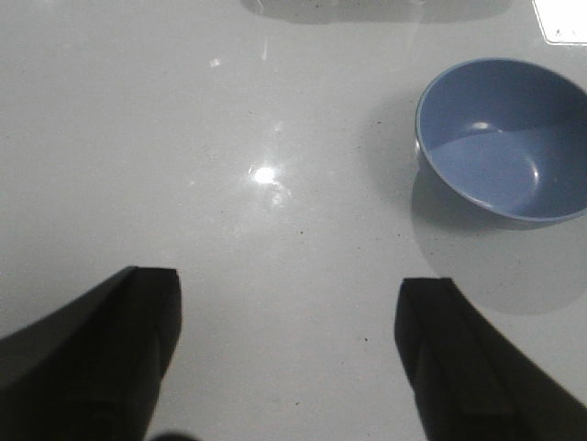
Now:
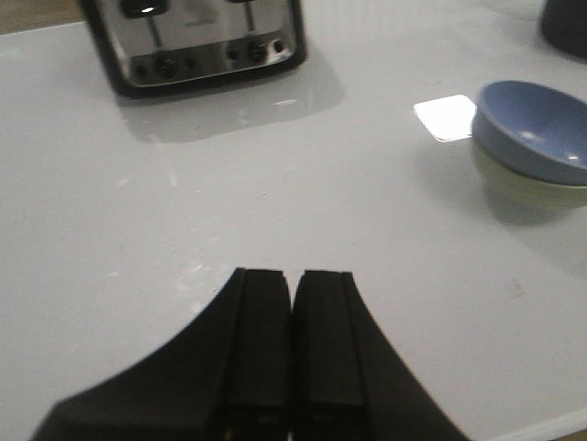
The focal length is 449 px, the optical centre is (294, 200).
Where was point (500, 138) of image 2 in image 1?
out of view
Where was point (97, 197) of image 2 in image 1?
[189, 77]
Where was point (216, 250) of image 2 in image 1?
[315, 182]
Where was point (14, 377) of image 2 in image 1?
[88, 273]
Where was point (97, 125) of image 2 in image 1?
out of view
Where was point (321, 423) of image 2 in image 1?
on the gripper
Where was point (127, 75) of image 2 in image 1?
out of view
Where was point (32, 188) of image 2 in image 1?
[118, 45]
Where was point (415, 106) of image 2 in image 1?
out of view
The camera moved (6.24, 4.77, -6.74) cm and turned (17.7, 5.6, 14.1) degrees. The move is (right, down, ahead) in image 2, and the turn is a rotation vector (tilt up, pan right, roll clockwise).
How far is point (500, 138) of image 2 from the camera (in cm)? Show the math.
Same point in image 1: out of view, so can't triangulate
Estimated depth ≈ 36.7 cm
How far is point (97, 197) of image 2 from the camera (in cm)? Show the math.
Same point in image 1: (189, 77)
Lens distortion: small
With the camera's turn undone = (189, 77) rotated by (-17.7, -5.6, -14.1) degrees = (135, 250)
Shift in y = 250 - 197 = 53 px
Pixels from centre = 250 - 200 = 50 px
Depth = (focal length * move down - pixels from centre * move ahead) / shift = (449 * 4.77 - 50 * (-6.74)) / 53 = (2141.73 - (-337)) / 53 = 2478.73 / 53 = 46.8 cm
